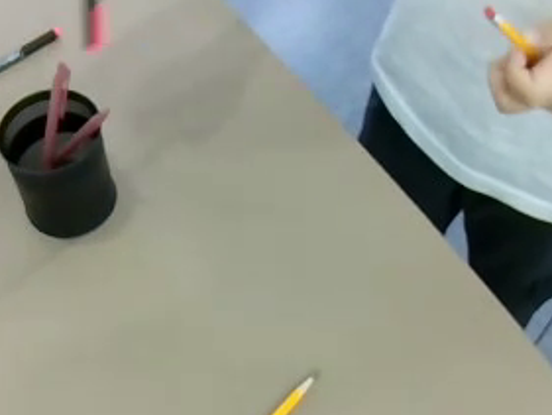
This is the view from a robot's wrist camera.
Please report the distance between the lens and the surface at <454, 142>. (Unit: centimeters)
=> Roughly 75.0 centimeters.
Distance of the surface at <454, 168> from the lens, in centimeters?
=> That's 76.4 centimeters.
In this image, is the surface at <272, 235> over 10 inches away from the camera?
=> Yes.
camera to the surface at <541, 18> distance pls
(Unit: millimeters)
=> About 559 millimeters.
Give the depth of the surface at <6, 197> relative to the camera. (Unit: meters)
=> 0.608 meters or so.
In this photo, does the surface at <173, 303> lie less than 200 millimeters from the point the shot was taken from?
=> No.
